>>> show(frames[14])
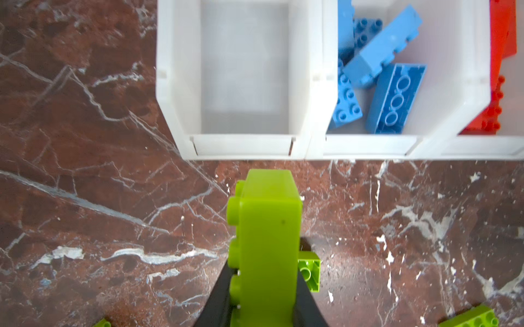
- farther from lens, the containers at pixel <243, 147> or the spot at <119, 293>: the spot at <119, 293>
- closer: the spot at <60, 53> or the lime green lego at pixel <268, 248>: the lime green lego at pixel <268, 248>
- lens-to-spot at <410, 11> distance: 0.16 metres
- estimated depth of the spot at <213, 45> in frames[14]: 0.21 metres
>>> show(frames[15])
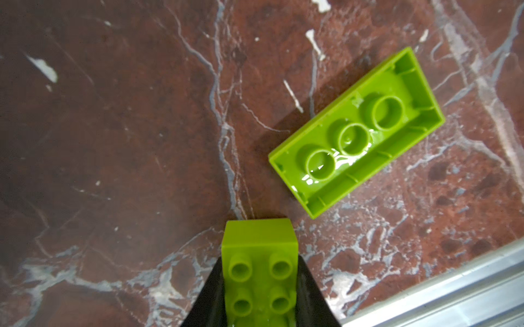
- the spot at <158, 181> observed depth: 0.09 metres
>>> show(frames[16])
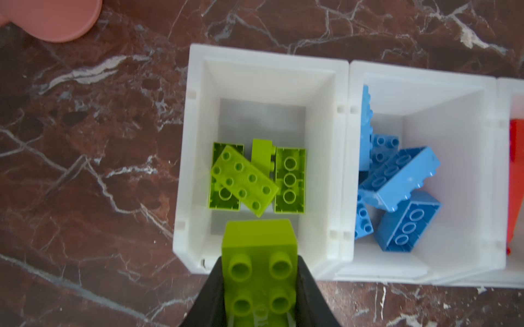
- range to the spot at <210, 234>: 0.20 metres
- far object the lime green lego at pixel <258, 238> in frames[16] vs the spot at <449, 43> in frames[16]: the spot at <449, 43> in frames[16]
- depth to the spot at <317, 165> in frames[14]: 0.22 metres
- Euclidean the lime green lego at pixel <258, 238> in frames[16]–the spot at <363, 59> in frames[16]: 0.24 metres
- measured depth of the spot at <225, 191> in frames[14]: 0.21 metres
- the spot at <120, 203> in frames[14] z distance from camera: 0.20 metres
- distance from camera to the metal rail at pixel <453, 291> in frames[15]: 0.11 metres
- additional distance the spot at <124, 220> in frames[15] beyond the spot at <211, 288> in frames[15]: 0.02 metres
